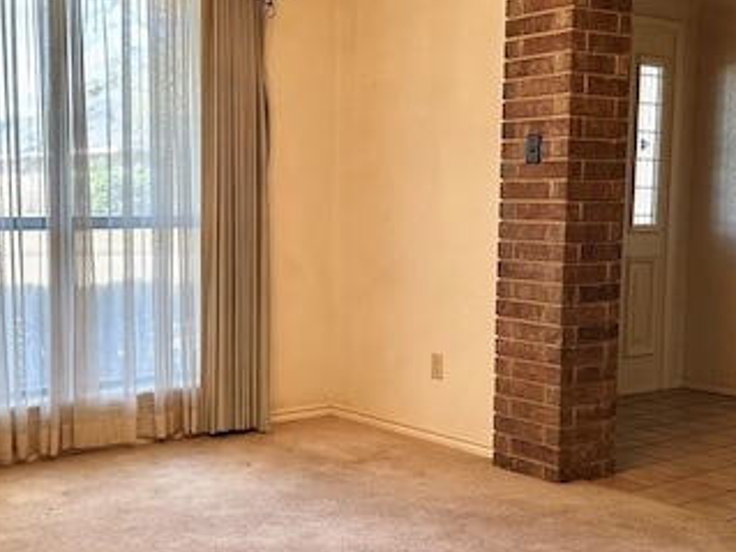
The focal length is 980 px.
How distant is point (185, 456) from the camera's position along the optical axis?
168 inches

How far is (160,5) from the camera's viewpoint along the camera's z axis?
4349mm

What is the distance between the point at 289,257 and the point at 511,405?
55.5 inches

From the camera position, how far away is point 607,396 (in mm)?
4193

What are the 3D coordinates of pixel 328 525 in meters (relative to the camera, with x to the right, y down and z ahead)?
(-0.14, 0.88, 3.42)

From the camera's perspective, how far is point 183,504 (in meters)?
3.59

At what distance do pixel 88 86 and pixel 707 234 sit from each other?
3.95 metres

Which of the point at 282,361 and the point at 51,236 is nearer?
the point at 51,236

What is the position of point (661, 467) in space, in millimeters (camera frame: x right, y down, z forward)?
(1248, 826, 4340)

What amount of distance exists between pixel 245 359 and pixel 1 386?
1.19 m

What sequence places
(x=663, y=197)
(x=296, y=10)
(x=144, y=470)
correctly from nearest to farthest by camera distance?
(x=144, y=470)
(x=296, y=10)
(x=663, y=197)

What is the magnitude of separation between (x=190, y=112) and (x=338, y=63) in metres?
0.95

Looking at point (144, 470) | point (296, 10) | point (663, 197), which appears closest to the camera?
point (144, 470)

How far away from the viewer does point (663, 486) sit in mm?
4045

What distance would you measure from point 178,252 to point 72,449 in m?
1.01

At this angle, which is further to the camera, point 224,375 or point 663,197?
point 663,197

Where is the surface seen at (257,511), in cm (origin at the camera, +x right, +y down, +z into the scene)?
(-41, 86, 354)

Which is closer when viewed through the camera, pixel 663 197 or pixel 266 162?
pixel 266 162

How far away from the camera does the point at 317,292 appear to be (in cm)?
510

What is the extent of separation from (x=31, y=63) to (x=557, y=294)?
92.7 inches

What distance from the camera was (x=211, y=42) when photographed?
4482 millimetres

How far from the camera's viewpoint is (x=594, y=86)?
4.01 meters

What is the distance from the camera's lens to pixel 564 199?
156 inches
